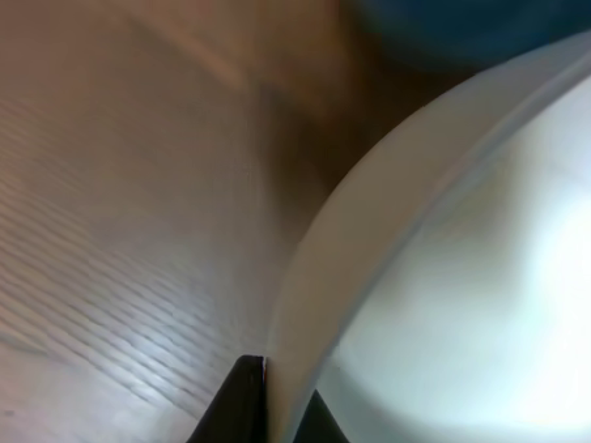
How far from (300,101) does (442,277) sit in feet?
0.44

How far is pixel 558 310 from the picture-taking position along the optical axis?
16.2 cm

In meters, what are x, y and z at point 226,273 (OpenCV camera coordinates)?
(-0.039, 0.029, 0.237)

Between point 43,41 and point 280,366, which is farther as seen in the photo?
point 43,41

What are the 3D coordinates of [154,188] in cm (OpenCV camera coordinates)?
(-7.9, -1.8, 23.1)

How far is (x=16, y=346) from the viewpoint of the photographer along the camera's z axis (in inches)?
8.79

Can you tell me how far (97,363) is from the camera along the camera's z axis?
229mm

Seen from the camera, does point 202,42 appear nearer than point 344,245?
No

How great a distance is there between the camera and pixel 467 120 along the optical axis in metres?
0.07

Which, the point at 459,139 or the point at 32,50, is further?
the point at 32,50

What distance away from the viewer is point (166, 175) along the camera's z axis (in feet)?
0.76

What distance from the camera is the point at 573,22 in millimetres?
242

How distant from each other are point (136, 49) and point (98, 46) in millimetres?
21

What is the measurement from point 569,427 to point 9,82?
306 mm

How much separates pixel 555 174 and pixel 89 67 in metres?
0.23

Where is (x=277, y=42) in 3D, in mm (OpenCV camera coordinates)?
(-10, -100, 238)

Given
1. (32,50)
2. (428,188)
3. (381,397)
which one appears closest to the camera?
(428,188)

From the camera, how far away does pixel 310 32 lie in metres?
0.24

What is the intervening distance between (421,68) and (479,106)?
19.0cm

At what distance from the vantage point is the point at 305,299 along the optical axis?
3.25 inches

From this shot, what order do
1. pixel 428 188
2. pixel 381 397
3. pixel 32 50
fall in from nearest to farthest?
pixel 428 188 < pixel 381 397 < pixel 32 50

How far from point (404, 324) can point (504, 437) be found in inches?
2.39

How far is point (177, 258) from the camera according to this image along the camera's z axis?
0.765ft
